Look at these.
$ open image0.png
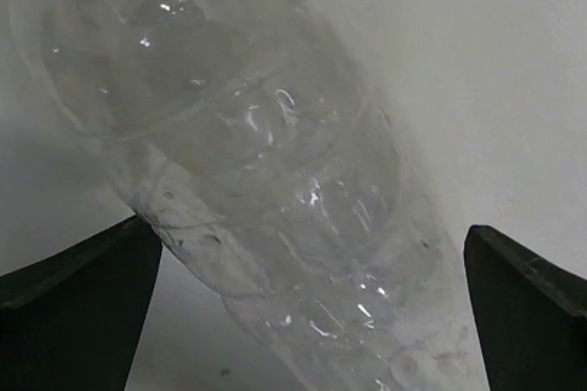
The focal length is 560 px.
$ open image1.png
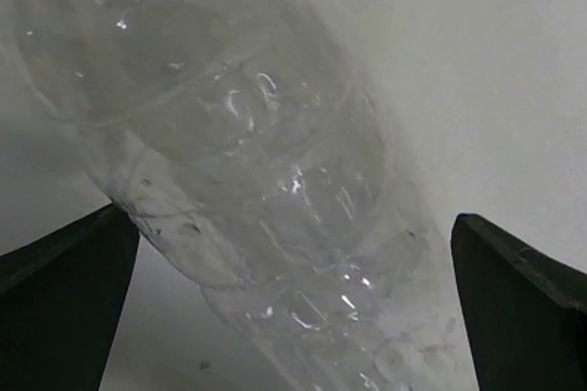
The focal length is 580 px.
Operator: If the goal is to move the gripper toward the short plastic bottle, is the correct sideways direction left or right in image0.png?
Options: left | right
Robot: left
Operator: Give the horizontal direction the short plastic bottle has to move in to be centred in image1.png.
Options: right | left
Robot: right
